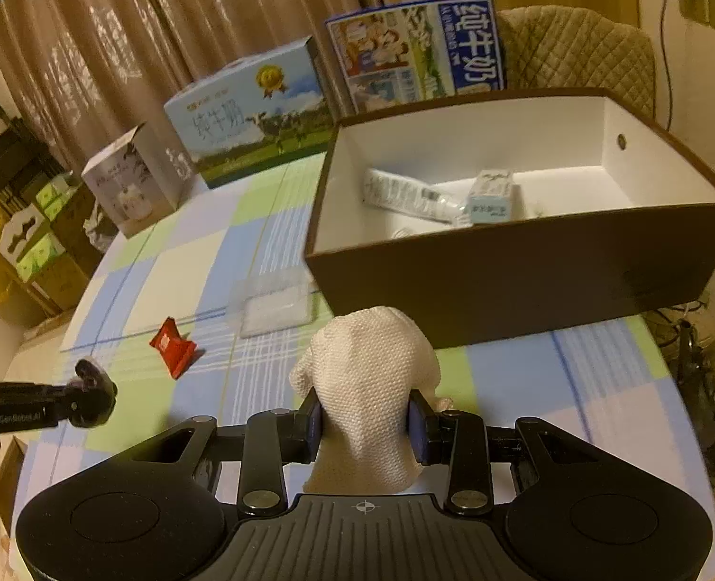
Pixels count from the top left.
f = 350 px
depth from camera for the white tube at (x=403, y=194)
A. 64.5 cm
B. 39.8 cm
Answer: B. 39.8 cm
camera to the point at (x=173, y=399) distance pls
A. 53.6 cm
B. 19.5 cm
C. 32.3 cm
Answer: C. 32.3 cm
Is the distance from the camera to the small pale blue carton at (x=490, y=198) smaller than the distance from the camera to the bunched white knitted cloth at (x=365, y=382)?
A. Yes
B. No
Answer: B. No
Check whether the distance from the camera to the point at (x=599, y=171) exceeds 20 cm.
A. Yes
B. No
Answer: A. Yes
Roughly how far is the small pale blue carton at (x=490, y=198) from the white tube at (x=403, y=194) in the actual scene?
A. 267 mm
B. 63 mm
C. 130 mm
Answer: C. 130 mm
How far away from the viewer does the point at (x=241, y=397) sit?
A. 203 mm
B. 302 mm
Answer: B. 302 mm
